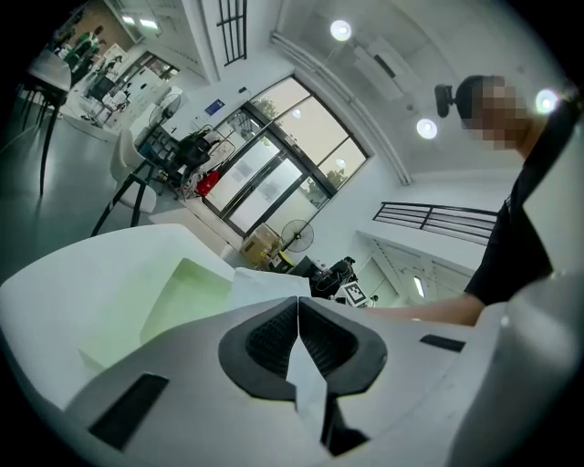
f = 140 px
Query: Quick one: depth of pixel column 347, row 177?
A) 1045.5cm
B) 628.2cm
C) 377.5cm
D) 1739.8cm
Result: C
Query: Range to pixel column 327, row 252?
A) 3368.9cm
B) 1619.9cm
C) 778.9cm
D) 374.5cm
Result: D
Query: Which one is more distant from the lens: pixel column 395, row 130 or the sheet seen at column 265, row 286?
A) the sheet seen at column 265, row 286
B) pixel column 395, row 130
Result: B
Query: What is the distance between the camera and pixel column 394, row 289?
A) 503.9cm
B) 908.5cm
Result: A
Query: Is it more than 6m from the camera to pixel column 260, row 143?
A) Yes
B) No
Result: B
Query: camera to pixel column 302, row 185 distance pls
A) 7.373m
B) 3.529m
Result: B
